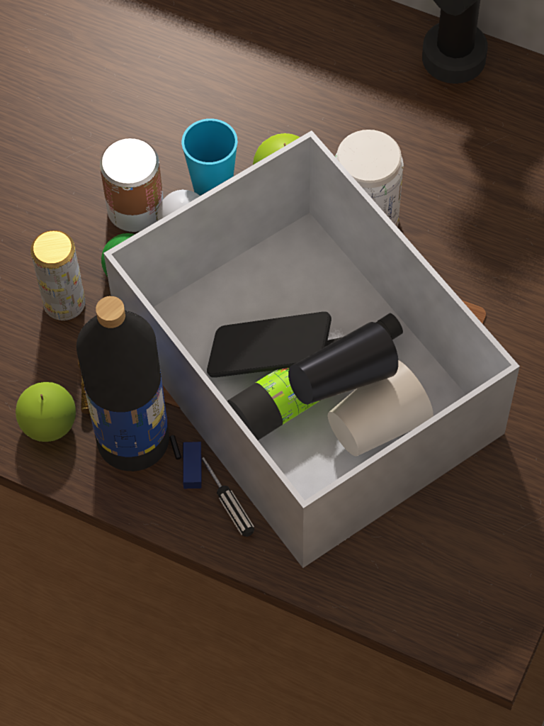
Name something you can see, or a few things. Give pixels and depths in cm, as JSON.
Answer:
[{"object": "phone", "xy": [267, 344], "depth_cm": 222.4}, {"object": "cup", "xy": [210, 153], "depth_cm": 236.0}]

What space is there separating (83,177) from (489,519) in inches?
27.63

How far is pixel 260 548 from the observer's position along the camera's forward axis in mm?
2147

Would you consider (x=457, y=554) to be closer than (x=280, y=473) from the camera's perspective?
No

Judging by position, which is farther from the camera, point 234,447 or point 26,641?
point 26,641

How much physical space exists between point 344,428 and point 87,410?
318 millimetres

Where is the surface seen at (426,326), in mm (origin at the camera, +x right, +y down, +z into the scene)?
(188, -44, 2227)

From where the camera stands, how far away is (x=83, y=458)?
220.5cm

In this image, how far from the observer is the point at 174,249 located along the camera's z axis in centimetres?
222.6

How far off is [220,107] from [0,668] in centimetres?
102.1

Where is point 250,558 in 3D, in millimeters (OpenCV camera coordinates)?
(-25, 228, 2141)

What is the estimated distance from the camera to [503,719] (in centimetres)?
287.5

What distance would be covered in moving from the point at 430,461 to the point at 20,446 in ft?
1.627

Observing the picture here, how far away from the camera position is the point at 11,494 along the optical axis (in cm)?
307.0

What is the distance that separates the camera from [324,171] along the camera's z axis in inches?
88.32

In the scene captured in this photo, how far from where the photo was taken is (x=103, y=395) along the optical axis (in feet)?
6.662

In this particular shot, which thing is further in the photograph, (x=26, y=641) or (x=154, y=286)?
(x=26, y=641)

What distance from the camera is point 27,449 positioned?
221.2cm
